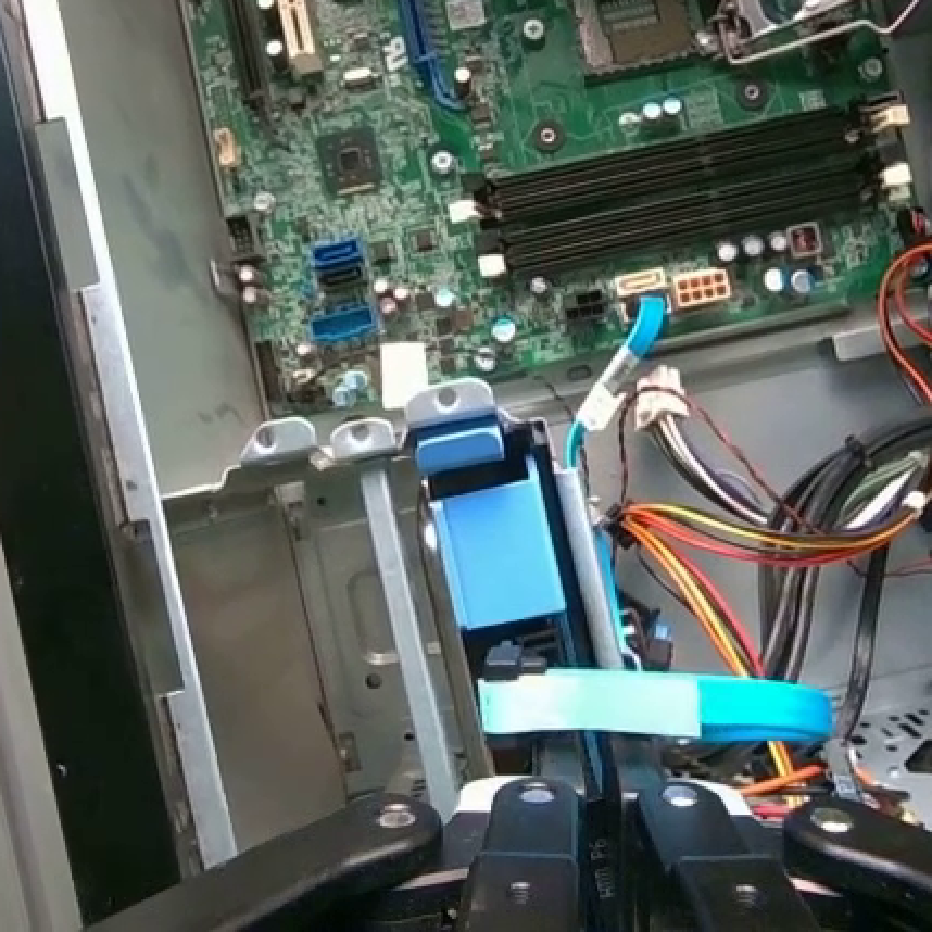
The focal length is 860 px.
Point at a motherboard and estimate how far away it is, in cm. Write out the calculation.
Position in the image: (487, 133)
Edges: (213, 158), (882, 49)
Apparent size = √((882 − 213)² + (158 − 49)²) = 678 px
Actual size ≈ 24.5 cm
Distance = focal length × actual size / apparent size = 860 × 24.5 / 678 = 31.1 cm
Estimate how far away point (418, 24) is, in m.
0.311
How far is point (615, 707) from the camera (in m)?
0.131
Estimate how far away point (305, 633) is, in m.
0.316
